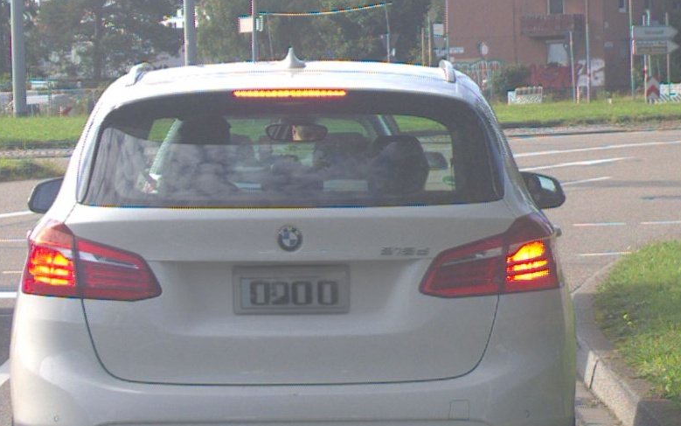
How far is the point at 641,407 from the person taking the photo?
1318cm

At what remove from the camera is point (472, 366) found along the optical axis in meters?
8.87

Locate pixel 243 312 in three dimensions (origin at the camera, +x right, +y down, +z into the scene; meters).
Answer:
(-0.29, 0.30, 8.95)

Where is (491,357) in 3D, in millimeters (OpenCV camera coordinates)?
(448, 423, 8877)

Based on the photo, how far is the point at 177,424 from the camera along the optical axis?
8816 millimetres

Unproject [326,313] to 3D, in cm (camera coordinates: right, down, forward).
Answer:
(-4, 30, 895)

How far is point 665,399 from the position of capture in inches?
509

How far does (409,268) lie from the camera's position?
8874 mm

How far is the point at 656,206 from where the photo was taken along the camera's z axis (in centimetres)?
3205

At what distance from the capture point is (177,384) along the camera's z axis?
8.89 metres

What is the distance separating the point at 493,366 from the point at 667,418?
11.8 feet

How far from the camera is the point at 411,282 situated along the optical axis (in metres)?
8.92

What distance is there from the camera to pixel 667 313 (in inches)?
662
